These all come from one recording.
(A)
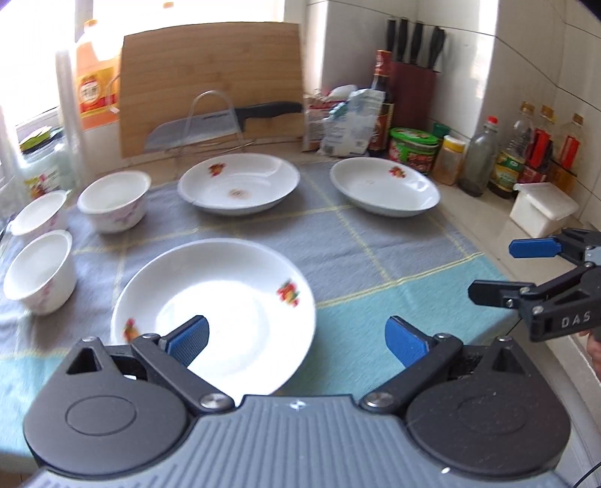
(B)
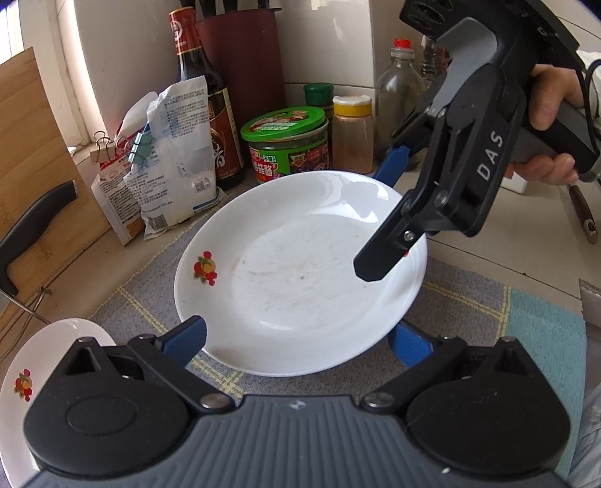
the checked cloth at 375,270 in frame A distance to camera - 12.7 inches
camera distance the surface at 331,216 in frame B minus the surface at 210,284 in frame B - 1.3 inches
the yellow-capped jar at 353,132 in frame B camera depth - 12.4 inches
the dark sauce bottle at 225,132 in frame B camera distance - 12.1 inches
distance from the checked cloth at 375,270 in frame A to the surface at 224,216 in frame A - 8.5 inches
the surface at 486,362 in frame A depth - 2.7 inches
